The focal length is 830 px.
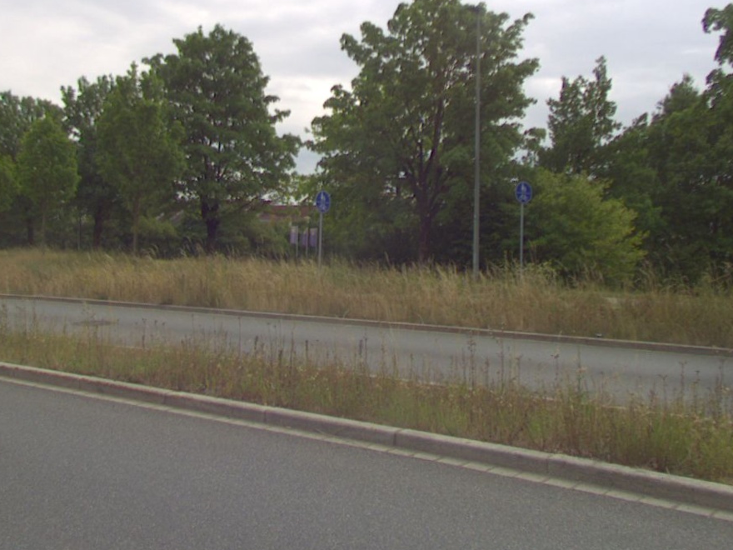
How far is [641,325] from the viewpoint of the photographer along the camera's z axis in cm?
1258

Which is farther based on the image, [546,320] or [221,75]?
[221,75]

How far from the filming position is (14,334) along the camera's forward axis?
11024mm

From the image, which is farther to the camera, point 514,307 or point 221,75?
point 221,75

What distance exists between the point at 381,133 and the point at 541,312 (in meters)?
18.5

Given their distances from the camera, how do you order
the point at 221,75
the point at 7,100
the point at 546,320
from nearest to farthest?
the point at 546,320 → the point at 221,75 → the point at 7,100

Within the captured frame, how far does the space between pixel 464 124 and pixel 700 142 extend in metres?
23.1

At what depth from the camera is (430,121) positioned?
28743mm

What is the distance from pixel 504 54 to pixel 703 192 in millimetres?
24472

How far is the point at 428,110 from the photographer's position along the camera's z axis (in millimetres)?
27233

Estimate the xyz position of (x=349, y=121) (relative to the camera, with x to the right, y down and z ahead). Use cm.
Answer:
(-65, -538, 2987)

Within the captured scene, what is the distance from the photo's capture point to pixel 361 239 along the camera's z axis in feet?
103

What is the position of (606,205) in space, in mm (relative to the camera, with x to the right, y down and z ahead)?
(7143, -2077, 26149)

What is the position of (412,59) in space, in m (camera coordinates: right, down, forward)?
(1.52, -6.97, 27.78)

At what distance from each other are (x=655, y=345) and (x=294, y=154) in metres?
30.6

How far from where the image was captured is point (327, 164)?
28.7 m

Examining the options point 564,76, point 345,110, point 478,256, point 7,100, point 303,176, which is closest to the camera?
point 478,256

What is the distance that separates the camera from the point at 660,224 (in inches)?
1667

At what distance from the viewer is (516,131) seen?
27.6 metres

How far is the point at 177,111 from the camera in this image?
36.2 m

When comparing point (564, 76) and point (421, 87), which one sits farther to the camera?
point (564, 76)

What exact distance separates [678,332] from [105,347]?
7.75 metres

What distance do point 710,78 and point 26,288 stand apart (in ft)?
51.7
